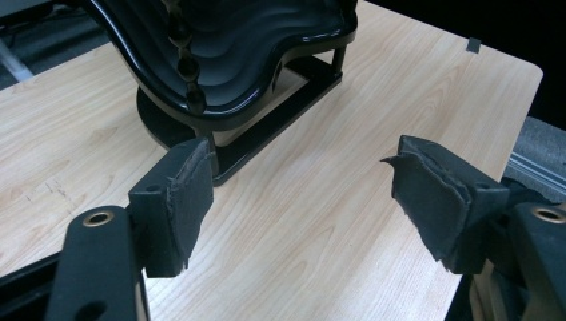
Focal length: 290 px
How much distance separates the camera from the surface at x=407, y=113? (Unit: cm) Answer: Somewhere near 41.2 centimeters.
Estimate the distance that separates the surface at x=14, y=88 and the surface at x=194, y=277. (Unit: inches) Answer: Somewhere around 14.9 inches.
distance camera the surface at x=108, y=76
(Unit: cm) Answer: It's 42.2 centimeters away.
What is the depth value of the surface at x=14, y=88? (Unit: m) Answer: Approximately 0.396 meters.
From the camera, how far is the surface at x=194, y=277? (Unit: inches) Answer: I'd estimate 10.5 inches.
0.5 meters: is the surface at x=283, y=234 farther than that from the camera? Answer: No
